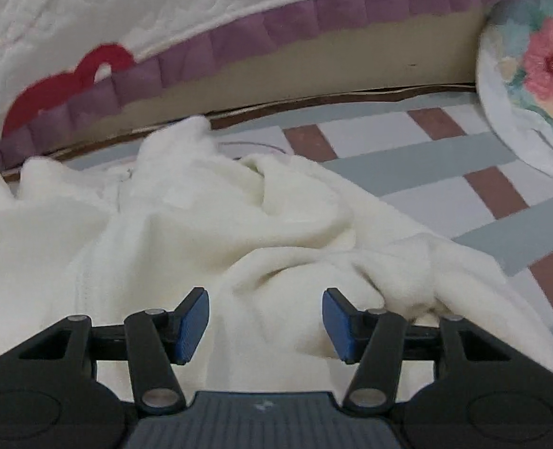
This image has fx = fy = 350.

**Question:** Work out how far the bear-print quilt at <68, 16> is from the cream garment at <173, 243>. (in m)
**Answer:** 0.258 metres

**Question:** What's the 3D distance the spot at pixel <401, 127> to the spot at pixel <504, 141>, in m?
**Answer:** 0.161 metres

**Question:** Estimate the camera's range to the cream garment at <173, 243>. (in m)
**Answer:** 0.245 metres

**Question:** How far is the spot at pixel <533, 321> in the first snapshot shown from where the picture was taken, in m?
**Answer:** 0.194 metres

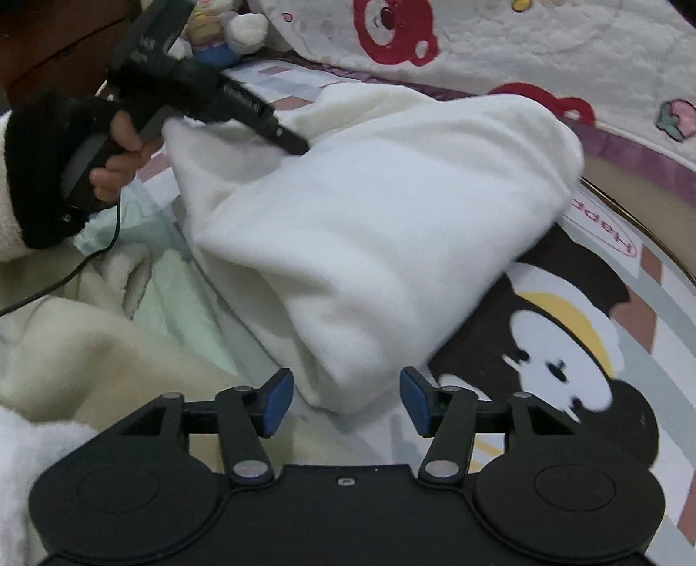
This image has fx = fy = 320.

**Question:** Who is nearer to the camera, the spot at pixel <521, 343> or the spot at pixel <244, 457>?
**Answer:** the spot at pixel <244, 457>

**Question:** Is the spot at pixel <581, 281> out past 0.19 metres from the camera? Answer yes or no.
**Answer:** yes

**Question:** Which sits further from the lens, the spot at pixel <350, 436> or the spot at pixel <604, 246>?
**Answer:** the spot at pixel <604, 246>

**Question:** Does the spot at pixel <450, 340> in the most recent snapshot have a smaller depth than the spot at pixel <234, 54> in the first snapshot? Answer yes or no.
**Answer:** yes

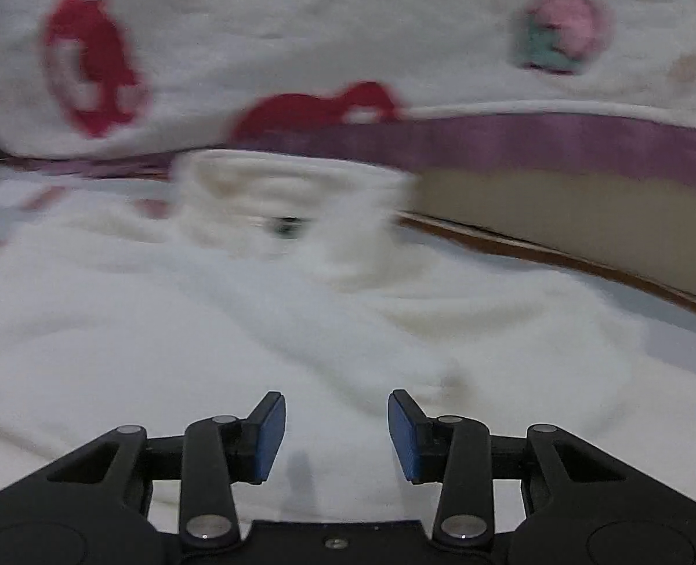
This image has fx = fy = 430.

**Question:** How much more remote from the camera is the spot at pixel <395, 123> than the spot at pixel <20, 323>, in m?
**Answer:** 0.095 metres

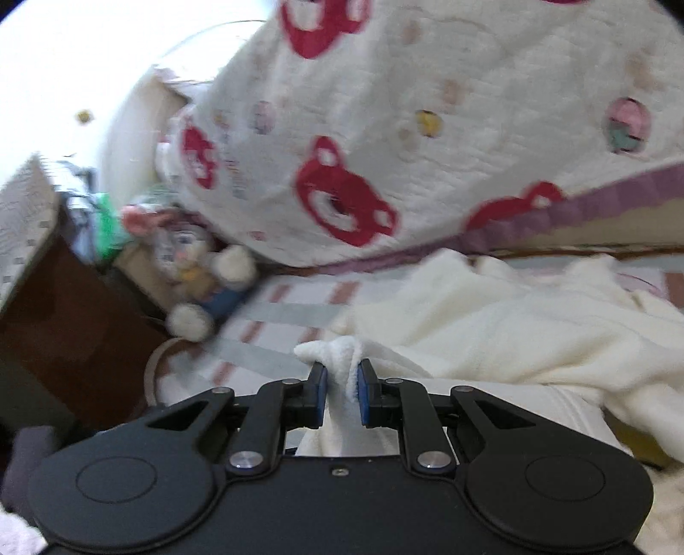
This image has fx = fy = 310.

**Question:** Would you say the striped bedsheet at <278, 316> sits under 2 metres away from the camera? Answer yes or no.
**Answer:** yes

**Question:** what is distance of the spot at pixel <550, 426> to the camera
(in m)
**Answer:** 0.062 metres

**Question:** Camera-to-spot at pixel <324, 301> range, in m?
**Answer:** 0.704 metres

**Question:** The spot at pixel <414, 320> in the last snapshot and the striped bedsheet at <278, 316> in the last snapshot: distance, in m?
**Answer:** 0.441 metres

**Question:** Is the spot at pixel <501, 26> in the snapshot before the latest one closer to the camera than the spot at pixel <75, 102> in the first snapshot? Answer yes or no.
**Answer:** yes

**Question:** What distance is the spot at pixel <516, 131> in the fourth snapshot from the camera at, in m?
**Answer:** 0.325 metres

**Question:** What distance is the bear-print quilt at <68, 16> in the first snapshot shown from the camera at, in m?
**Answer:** 0.263 metres

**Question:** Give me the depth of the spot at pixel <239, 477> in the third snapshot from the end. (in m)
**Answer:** 0.054 metres

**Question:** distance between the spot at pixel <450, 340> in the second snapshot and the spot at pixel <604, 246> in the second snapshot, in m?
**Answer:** 0.272 metres

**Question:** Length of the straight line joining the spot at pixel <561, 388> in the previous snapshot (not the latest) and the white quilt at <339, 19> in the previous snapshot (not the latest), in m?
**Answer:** 0.315 metres

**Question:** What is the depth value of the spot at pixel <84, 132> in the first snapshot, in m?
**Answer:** 0.370 metres

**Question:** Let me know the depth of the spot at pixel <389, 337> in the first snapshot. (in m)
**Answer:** 0.086 metres

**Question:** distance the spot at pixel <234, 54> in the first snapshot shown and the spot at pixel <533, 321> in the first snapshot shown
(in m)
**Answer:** 0.376 metres

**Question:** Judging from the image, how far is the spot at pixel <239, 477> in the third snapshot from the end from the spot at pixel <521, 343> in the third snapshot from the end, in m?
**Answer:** 0.255 metres

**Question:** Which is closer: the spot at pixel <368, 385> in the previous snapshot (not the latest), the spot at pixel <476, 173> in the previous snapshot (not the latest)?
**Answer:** the spot at pixel <368, 385> in the previous snapshot (not the latest)

